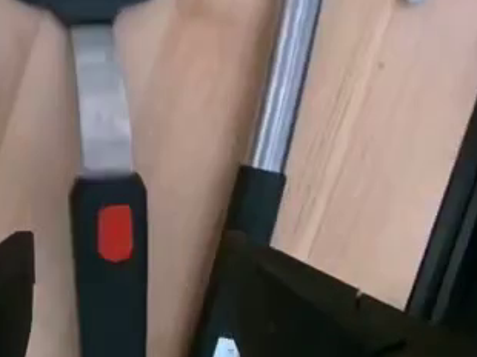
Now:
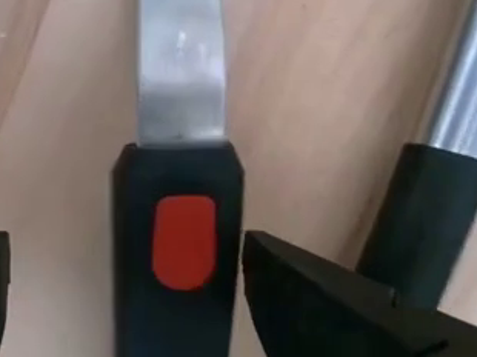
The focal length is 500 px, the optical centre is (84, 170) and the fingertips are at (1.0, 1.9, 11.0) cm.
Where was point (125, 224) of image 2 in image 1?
[79, 226]
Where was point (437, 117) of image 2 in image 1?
[254, 149]
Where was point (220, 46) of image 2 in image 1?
[127, 114]
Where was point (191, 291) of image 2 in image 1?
[121, 262]
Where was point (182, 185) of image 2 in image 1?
[112, 200]
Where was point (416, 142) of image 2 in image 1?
[245, 164]
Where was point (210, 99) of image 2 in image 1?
[123, 149]
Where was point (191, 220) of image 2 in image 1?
[119, 220]
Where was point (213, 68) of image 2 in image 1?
[123, 127]
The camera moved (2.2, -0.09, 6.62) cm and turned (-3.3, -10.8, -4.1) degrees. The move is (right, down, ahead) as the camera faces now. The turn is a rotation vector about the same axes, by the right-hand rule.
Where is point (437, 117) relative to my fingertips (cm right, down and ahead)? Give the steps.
Match in image 1: (254, 149)
Lens distortion: small
Corrected for the turn = (254, 149) rotated by (3.3, 10.8, 4.1) degrees = (371, 134)
Disparity in x = 371 − 437 = -66 px
Pixels from centre = 371 − 84 = 287 px
Depth = (focal length × move right − pixels from centre × move ahead) ÷ disparity = (500 × 2.2 − 287 × 6.62) ÷ (-66) = (1100 − 1899.94) ÷ (-66) = -799.94 ÷ (-66) = 12.1 cm
Right of the camera ≈ 8.7 cm
Down from the camera ≈ -1.3 cm
Offset = (right, down, depth) − fingertips = (8.7, -1.3, 12.1) − (1.0, 1.9, 11.0) = (7.7, -3.2, 1.1) cm
Between the fingers? no
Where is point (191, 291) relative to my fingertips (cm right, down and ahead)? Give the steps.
Match in image 1: (121, 262)
Lens distortion: small
Corrected for the turn = (121, 262) rotated by (3.3, 10.8, 4.1) degrees = (212, 241)
Disparity in y = 241 − 291 = -50 px
Pixels from centre = 241 − 170 = 71 px
Depth = (focal length × move down − pixels from centre × move ahead) ÷ disparity = (500 × (-0.09) − 71 × 6.62) ÷ (-50) = (-45 − 470.02) ÷ (-50) = -515.02 ÷ (-50) = 10.3 cm
Right of the camera = (x − centre x) × depth ÷ focal length = (191 − 84) × 10.3 ÷ 500 = 2.2 cm
Down from the camera = (y − centre y) × depth ÷ focal length = (291 − 170) × 10.3 ÷ 500 = 2.5 cm
Offset = (right, down, depth) − fingertips = (2.2, 2.5, 10.3) − (1.0, 1.9, 11.0) = (1.2, 0.6, -0.7) cm
Between the fingers? yes
